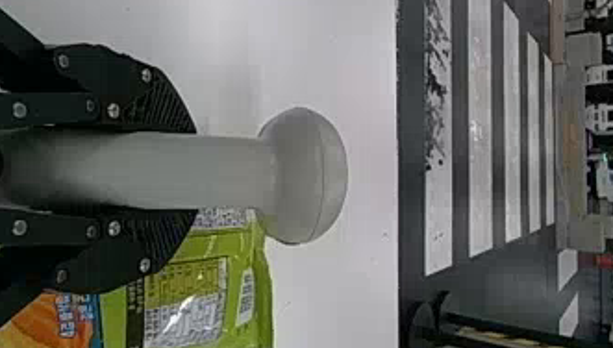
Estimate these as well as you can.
farther item, the green snack bag at x=191, y=308 vs pixel x=569, y=261 ... Pixel x=569, y=261
viewer distance to pixel x=478, y=287 ... 3.05 m
farther from viewpoint pixel x=562, y=152 vs pixel x=97, y=0 ... Pixel x=562, y=152
farthest of pixel x=569, y=86 and pixel x=543, y=324 ... Pixel x=569, y=86
pixel x=443, y=158 z-depth ... 2.55 m
